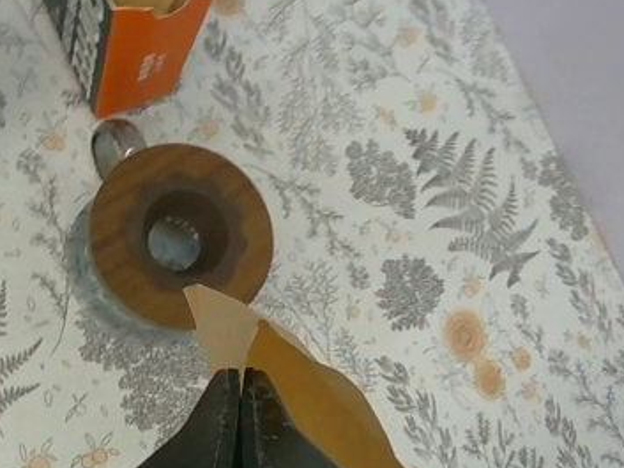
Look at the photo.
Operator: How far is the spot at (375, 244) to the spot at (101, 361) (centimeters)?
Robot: 22.6 cm
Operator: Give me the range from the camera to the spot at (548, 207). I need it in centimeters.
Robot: 62.7 cm
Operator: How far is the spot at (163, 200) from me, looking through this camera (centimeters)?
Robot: 36.4 cm
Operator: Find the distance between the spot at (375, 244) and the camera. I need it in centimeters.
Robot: 54.0 cm
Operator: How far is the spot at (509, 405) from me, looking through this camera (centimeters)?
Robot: 56.2 cm
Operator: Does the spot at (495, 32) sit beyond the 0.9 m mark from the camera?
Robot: no
